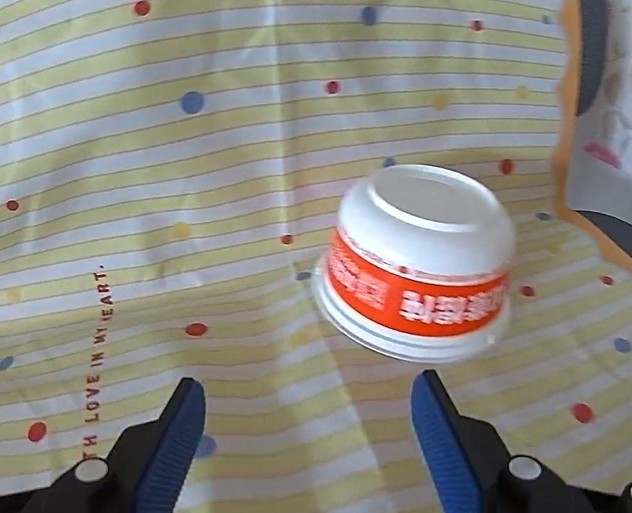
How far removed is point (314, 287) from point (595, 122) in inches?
23.45

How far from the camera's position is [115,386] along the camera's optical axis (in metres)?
0.242

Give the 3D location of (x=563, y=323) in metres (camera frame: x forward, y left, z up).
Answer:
(0.279, -0.182, -0.047)

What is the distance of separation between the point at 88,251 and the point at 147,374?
4.39 inches

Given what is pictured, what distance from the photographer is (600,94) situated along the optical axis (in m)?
0.559

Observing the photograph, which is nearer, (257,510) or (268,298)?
(257,510)

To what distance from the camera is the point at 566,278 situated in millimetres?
318

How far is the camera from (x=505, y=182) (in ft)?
1.246

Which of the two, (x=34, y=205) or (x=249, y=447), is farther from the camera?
(x=34, y=205)

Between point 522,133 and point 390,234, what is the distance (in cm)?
22.0

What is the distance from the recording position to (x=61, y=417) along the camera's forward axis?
223 millimetres

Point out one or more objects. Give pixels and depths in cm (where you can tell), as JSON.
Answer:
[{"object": "yellow striped cloth", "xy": [237, 121], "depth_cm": 27.8}, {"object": "orange band", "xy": [417, 302]}]

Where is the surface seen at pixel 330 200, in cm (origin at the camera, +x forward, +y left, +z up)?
(34.1, -1.1, 4.4)

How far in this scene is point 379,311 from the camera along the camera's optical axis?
9.97 inches

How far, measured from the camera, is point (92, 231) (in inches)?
11.23

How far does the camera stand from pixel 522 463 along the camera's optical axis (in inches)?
2.87

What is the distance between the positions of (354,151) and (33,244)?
0.253m

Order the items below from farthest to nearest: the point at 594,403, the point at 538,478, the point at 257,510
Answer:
the point at 594,403, the point at 257,510, the point at 538,478
